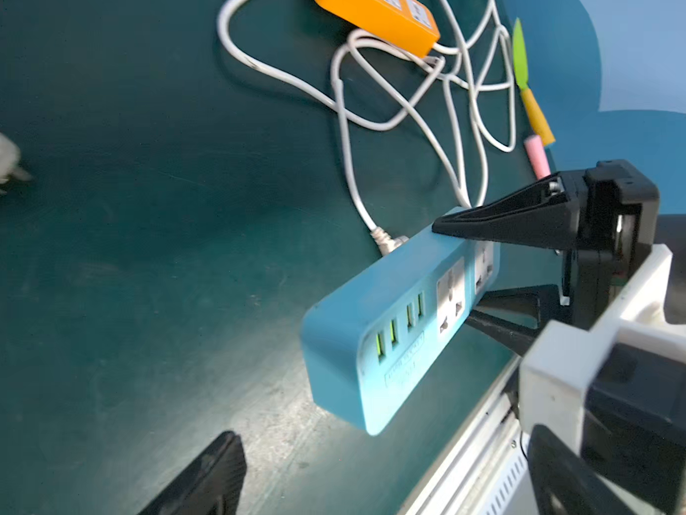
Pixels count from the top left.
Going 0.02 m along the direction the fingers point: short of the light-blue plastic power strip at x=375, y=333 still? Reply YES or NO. YES
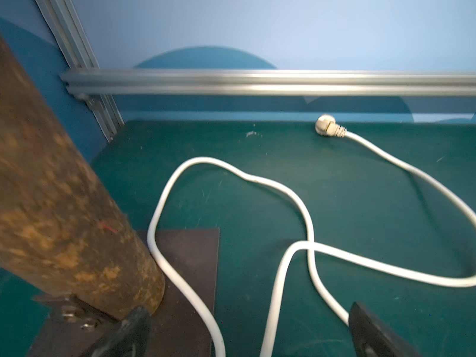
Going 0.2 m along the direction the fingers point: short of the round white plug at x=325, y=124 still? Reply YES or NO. YES
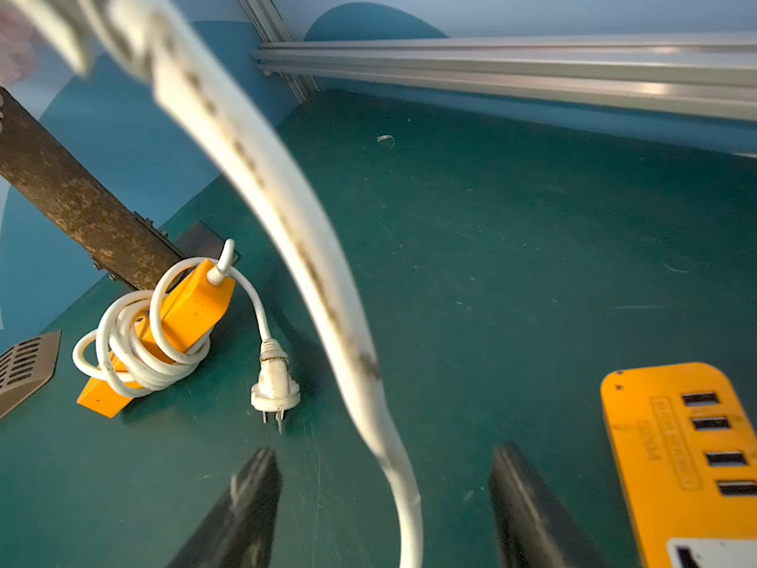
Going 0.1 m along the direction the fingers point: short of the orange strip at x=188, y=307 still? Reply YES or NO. YES
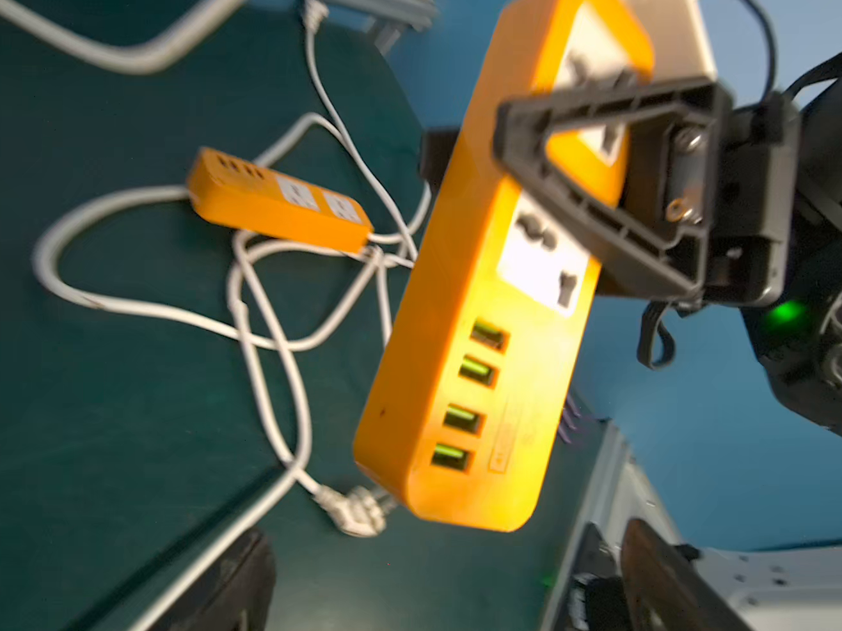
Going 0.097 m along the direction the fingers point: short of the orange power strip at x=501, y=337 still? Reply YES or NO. NO
